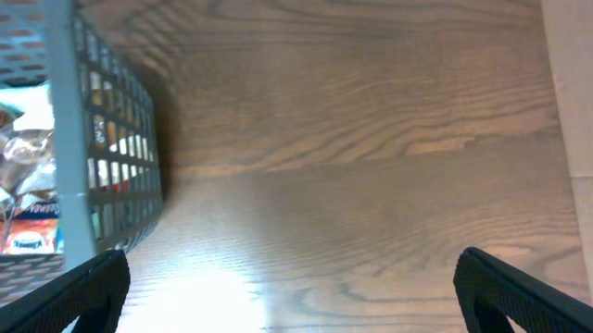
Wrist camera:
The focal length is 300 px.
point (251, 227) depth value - 45 centimetres
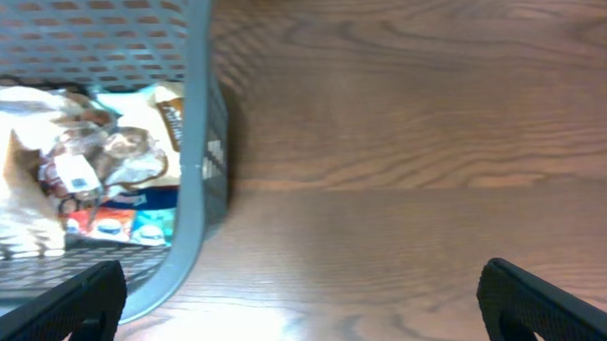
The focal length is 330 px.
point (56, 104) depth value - 40 centimetres
